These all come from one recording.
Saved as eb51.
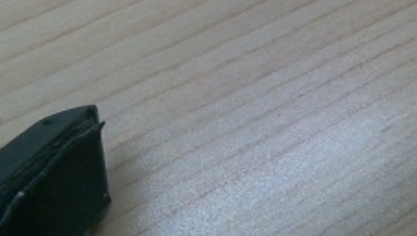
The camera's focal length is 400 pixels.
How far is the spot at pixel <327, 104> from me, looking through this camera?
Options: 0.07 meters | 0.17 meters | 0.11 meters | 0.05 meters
0.11 meters
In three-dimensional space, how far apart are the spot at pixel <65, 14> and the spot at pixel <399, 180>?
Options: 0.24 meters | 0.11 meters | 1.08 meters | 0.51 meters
0.11 meters
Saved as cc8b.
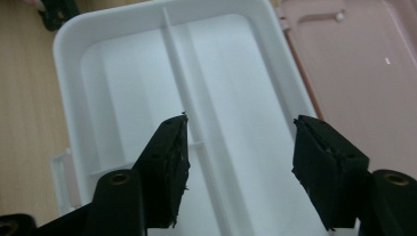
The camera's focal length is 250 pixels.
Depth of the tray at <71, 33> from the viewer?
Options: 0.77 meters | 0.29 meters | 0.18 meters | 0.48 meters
0.18 meters
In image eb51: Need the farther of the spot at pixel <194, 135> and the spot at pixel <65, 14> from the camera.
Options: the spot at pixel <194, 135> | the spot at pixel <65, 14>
the spot at pixel <65, 14>
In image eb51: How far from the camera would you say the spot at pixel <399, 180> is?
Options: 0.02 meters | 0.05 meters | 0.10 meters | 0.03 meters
0.10 meters
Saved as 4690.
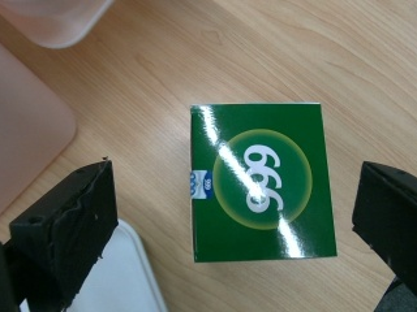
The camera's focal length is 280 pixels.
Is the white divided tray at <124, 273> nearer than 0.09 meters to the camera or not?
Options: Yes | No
No
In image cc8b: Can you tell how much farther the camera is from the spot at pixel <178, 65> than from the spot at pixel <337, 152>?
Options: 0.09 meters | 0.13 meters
0.13 meters
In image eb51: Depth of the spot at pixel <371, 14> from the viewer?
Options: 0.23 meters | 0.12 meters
0.12 meters
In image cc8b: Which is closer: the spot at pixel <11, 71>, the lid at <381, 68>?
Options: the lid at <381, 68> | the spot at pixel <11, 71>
the lid at <381, 68>
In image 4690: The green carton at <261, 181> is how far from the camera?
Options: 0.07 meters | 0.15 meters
0.15 meters
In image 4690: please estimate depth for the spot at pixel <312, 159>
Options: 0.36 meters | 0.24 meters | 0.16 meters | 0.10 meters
0.16 meters
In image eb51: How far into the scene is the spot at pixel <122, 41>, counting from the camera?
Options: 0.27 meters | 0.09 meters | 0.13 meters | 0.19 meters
0.13 meters
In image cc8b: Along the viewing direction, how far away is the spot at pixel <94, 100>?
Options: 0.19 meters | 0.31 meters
0.19 meters
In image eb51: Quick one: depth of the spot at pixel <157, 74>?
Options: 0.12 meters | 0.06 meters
0.12 meters
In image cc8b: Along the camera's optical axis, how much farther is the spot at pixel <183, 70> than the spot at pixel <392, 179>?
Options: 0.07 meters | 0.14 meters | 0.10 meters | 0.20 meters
0.14 meters
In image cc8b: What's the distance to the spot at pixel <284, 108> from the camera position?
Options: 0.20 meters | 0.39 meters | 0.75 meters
0.20 meters
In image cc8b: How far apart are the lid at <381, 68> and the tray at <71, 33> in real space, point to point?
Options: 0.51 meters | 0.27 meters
0.27 meters
